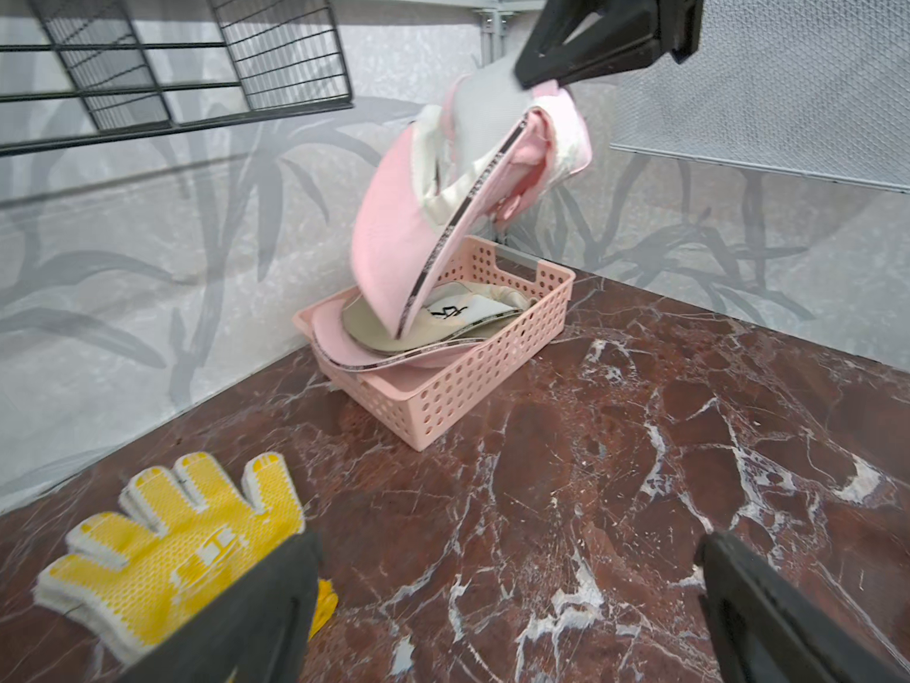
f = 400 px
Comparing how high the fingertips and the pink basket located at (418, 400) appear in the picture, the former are lower.
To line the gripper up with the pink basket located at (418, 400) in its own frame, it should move 8.2 centimeters left and 13.0 centimeters down.
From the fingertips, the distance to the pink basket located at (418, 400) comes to 28.0 centimeters.
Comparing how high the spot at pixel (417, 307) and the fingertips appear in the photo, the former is higher.
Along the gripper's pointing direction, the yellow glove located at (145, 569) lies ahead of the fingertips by 12.5 centimeters.
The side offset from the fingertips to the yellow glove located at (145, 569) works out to 27.1 centimeters left.
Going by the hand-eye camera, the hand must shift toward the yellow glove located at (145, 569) down.
